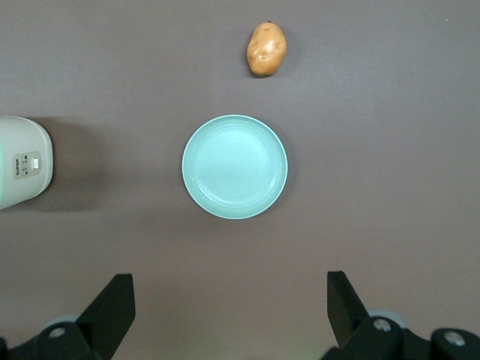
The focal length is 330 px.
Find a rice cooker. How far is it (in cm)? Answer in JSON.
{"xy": [12, 165], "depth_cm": 51.9}
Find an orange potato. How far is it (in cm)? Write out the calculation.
Location: (267, 49)
Endpoints: (255, 74), (277, 26)
Size in the image = sqrt((277 - 255)**2 + (74 - 26)**2) = 53 px
Actual size ~ 9.1 cm
Distance = focal length * actual size / size in the image = 330 * 9.1 / 53 = 56.7 cm
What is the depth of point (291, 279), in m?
0.66
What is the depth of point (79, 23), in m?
0.61
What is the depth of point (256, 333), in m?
0.68
